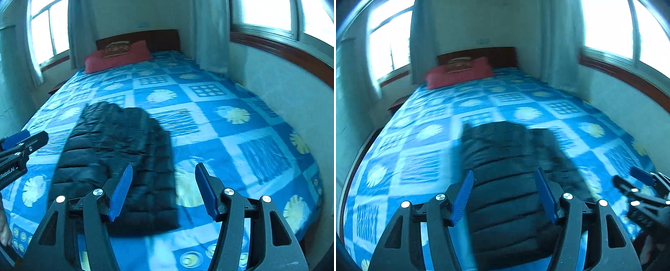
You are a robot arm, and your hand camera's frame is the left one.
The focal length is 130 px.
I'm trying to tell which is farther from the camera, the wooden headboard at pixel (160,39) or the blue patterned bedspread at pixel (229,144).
The wooden headboard is the farther one.
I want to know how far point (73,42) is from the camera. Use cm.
116.2 centimeters, roughly.
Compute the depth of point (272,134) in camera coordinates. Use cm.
37.2 centimeters, roughly.
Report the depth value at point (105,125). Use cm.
27.4 centimeters.
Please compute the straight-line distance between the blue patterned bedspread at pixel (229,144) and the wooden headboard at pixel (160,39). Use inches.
Roughly 70.8 inches in a straight line.
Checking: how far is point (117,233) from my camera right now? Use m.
Maybe 0.177 meters.
